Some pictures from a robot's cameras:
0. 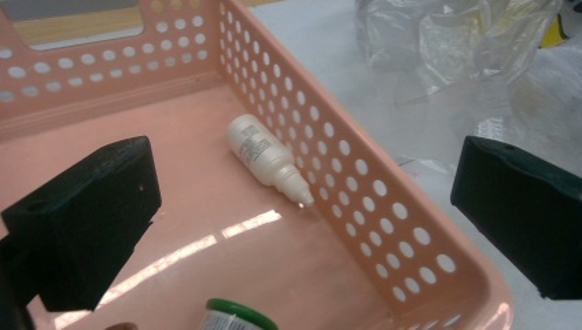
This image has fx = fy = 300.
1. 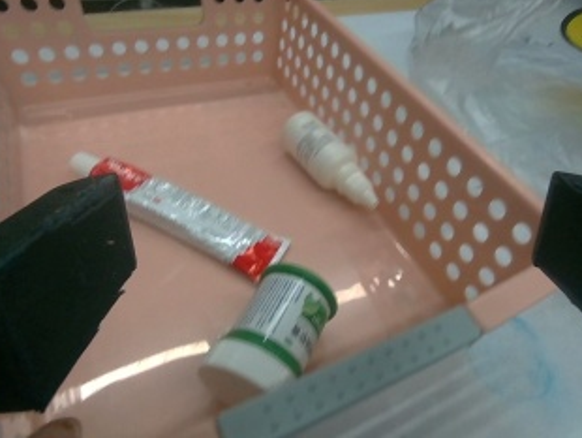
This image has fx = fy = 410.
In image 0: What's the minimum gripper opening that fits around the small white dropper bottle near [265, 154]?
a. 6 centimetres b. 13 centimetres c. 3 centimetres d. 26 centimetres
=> c
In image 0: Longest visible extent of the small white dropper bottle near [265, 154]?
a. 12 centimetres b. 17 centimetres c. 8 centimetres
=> c
